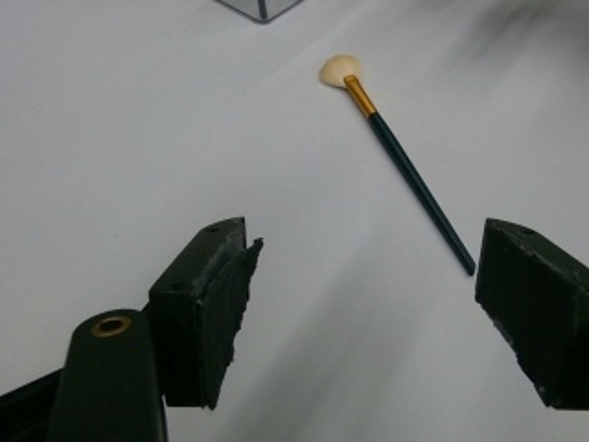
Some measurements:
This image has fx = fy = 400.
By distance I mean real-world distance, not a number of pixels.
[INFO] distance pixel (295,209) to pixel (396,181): 5.9 centimetres
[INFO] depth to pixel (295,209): 20.4 centimetres
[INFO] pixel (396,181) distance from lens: 21.5 centimetres
